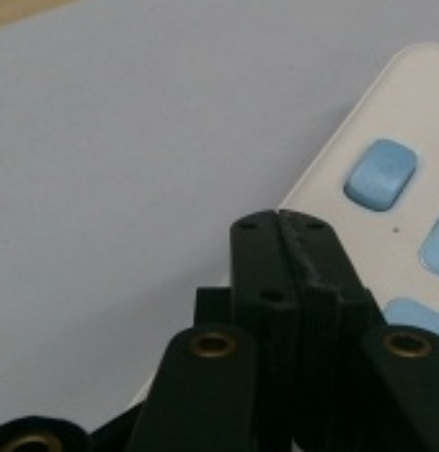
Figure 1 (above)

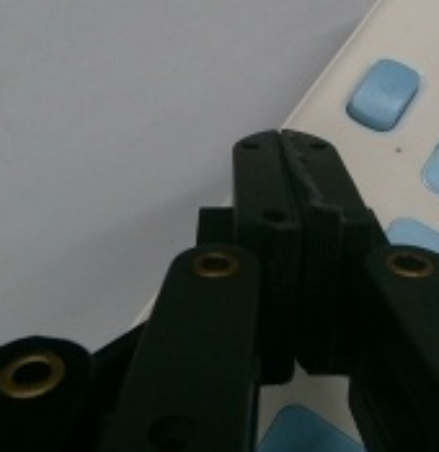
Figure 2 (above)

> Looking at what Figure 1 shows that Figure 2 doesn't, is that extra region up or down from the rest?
up
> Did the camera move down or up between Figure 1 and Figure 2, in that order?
down
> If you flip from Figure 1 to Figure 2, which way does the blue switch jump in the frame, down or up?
up
